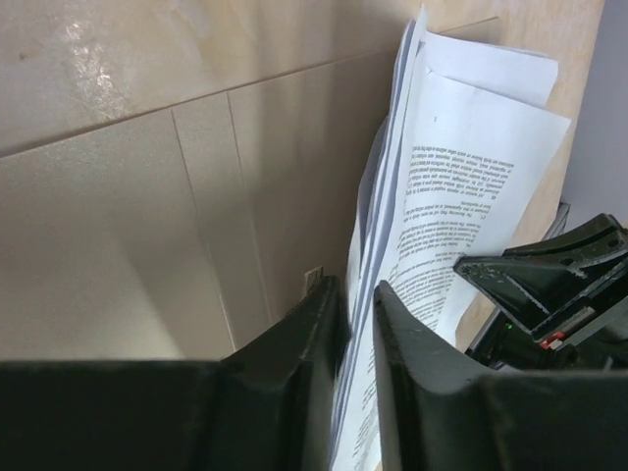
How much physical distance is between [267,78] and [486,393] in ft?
0.455

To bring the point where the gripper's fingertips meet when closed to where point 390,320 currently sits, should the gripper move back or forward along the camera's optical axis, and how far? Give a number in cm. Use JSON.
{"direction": "back", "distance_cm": 4.6}

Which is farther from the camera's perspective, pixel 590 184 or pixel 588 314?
pixel 590 184

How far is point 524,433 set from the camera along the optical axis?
3.0 cm

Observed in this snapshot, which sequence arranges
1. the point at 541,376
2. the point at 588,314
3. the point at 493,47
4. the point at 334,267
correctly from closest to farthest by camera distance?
1. the point at 541,376
2. the point at 334,267
3. the point at 493,47
4. the point at 588,314

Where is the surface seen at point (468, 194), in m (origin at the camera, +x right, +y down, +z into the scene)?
(0.109, -0.029, 0.290)

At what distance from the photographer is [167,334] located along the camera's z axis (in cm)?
15.4

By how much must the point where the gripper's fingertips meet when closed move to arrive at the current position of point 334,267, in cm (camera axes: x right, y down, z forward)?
(-0.3, -0.3, 7.2)

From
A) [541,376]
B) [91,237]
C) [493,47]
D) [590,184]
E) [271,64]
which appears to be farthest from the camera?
[590,184]

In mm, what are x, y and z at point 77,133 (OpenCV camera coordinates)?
(-60, -26, 114)

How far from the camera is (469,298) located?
0.382 metres

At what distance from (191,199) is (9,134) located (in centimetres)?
5.2

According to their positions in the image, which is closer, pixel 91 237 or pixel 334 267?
pixel 91 237

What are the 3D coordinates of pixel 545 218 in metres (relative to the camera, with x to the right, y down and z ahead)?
(0.341, -0.025, 0.595)

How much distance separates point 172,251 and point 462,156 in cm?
19.9

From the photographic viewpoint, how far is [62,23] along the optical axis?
104 mm

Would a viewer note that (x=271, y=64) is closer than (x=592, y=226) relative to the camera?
Yes

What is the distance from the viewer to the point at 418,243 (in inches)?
11.04

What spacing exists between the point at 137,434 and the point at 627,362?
0.414 metres

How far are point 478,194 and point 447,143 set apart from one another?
2.20 inches

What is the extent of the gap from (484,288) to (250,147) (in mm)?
242

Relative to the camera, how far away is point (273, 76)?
0.154 metres

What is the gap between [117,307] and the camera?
13.7 cm

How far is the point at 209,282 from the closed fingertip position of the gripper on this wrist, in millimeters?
54

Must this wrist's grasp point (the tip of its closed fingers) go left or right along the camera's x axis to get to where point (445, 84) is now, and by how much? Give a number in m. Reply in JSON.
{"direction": "right", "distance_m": 0.062}

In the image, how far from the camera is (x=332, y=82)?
17.7 cm

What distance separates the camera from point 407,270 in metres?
0.280
